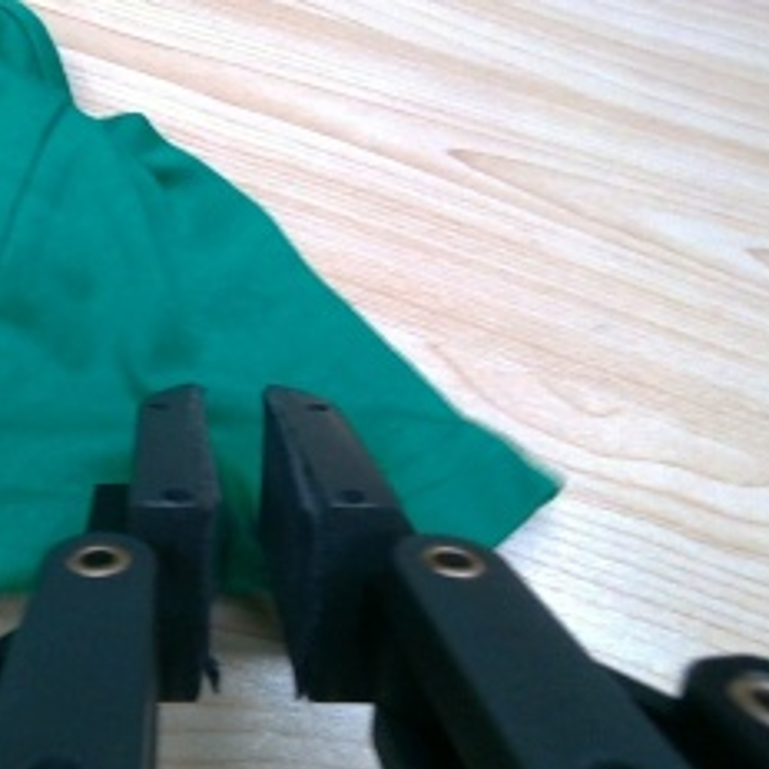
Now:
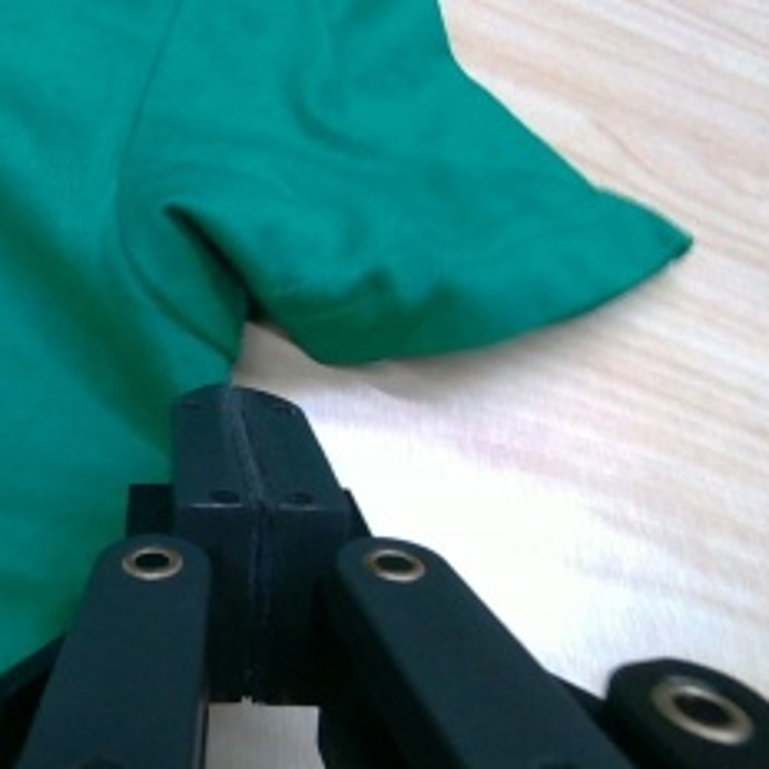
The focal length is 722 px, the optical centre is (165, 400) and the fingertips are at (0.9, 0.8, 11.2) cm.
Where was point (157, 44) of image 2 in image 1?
out of view
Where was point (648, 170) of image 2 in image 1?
[488, 399]
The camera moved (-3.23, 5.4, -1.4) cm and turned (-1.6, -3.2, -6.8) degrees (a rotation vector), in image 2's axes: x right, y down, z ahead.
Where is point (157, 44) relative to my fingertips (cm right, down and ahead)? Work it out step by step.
Same point in image 1: out of view, so can't triangulate
Estimated depth ~ 15.5 cm
Right of the camera = (x - centre x) * depth / focal length = (157 - 165) * 15.5 / 722 = -0.2 cm
Down from the camera = (y - centre y) * depth / focal length = (44 - 400) * 15.5 / 722 = -7.6 cm
Offset = (right, down, depth) - fingertips = (-0.2, -7.6, 15.5) - (0.9, 0.8, 11.2) = (-1.1, -8.4, 4.3) cm
Would the fingertips close on that exact spot? no
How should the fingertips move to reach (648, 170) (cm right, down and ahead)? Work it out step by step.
Same point in image 1: (488, 399)
Lens distortion: small
With the camera's turn undone = (488, 399) rotated by (1.6, 3.2, 6.8) degrees = (536, 420)
Shift in y = 420 - 170 = 250 px
Pixels from centre = 420 - 400 = 20 px
Depth = (focal length * move down - pixels from centre * move ahead) / shift = (722 * 5.4 - 20 * (-1.4)) / 250 = (3898.8 - (-28)) / 250 = 3926.8 / 250 = 15.7 cm
Right of the camera = (x - centre x) * depth / focal length = (648 - 165) * 15.7 / 722 = 10.5 cm
Down from the camera = (y - centre y) * depth / focal length = (170 - 400) * 15.7 / 722 = -5.0 cm
Offset = (right, down, depth) - fingertips = (10.5, -5.0, 15.7) - (0.9, 0.8, 11.2) = (9.6, -5.8, 4.5) cm
Would the fingertips close on that exact spot? no
